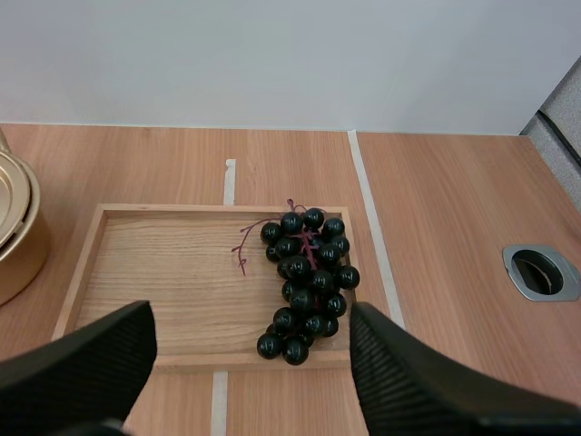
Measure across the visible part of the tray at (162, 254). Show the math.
Actual size ≈ 15.7 cm
Edges: (201, 206), (201, 370)
Size in pixels = 370 - 206 = 164 px
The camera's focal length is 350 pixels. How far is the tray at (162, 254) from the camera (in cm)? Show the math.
Depth = focal length × actual size / size in pixels = 350 × 15.7 / 164 = 33.5 cm
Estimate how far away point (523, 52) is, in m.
0.406
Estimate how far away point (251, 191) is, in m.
0.411
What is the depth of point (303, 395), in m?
0.289
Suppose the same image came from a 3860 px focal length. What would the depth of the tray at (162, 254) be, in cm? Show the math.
Depth = focal length × actual size / size in pixels = 3860 × 15.7 / 164 = 369.5 cm
